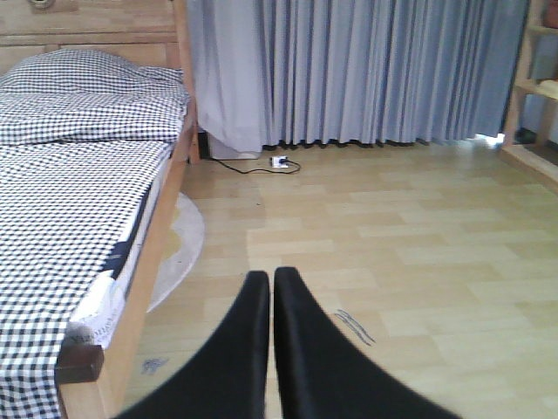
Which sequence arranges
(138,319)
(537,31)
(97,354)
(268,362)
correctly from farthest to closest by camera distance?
1. (537,31)
2. (138,319)
3. (97,354)
4. (268,362)

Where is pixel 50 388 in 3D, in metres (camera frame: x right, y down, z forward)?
(-0.372, 0.335, 0.736)

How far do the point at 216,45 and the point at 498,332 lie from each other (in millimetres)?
2021

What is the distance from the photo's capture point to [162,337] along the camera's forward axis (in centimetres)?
139.6

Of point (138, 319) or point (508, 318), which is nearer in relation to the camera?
point (138, 319)

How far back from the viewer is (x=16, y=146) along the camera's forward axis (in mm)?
1597

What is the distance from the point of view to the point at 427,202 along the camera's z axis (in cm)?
227.9

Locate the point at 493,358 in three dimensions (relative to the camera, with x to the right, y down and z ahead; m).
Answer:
(0.678, 0.508, 1.326)

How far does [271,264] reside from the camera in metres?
1.760

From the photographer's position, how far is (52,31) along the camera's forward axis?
93.28 inches

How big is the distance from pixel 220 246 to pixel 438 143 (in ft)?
6.447

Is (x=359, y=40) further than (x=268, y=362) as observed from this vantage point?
Yes

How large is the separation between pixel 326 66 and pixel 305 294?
2852mm

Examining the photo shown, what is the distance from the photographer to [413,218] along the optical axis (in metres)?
2.118

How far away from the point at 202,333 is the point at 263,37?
1.907 metres

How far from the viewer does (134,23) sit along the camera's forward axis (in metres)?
2.398

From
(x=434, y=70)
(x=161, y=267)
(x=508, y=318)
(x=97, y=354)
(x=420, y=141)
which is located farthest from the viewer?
(x=420, y=141)

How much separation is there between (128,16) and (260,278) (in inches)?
101.88

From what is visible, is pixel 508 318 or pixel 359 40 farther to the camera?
pixel 359 40

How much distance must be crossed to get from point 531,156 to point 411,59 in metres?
0.941

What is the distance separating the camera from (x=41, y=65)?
221.3 centimetres

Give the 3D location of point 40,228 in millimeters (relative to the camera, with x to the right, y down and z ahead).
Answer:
(-561, 91, 1063)

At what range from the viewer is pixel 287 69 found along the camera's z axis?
9.148ft
